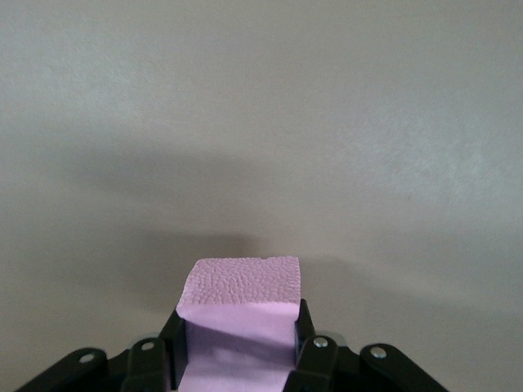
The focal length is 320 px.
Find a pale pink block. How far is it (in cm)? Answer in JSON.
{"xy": [239, 304], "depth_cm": 13.2}
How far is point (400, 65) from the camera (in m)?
0.225
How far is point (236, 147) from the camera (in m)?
0.240
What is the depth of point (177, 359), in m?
0.125
